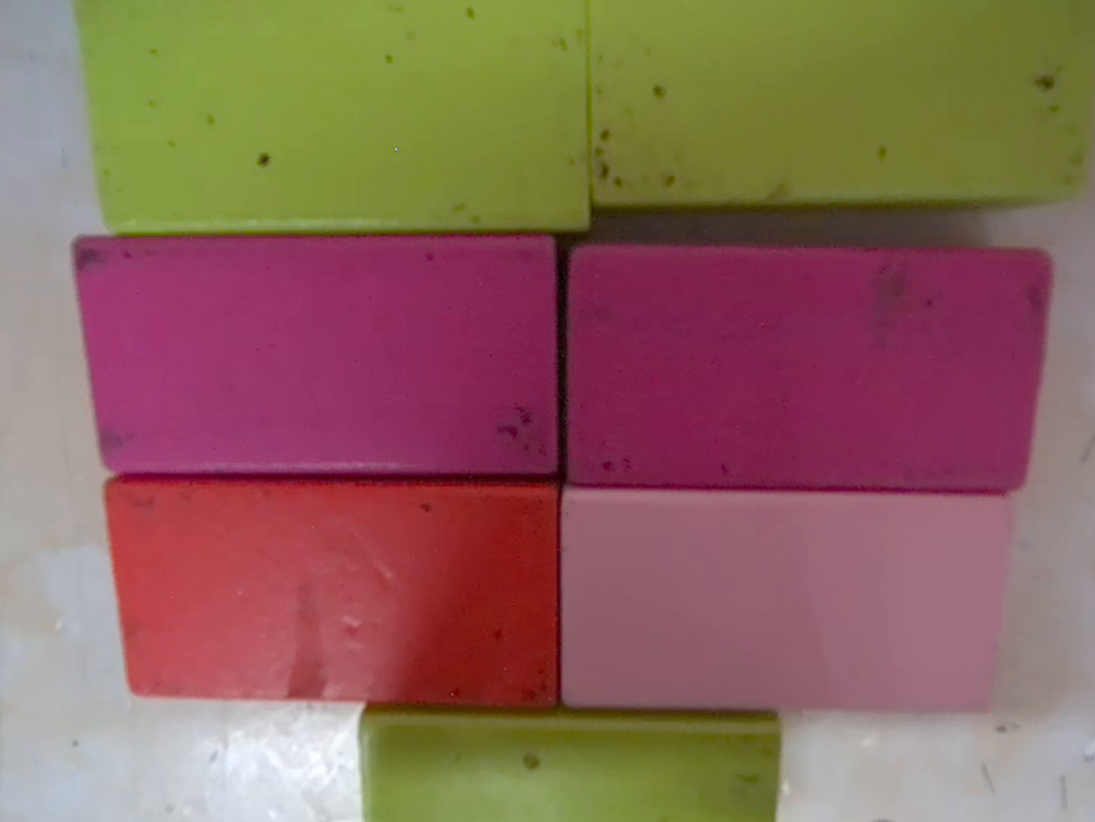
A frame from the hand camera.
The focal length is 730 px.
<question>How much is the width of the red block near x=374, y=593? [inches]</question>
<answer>1 in</answer>
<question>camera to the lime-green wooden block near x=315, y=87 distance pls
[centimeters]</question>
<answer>9 cm</answer>
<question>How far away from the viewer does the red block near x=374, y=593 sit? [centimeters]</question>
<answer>10 cm</answer>
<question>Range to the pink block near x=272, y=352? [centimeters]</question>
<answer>9 cm</answer>
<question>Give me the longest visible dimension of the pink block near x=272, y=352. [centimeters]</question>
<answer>6 cm</answer>
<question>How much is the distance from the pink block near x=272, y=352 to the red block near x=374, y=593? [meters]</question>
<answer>0.03 m</answer>
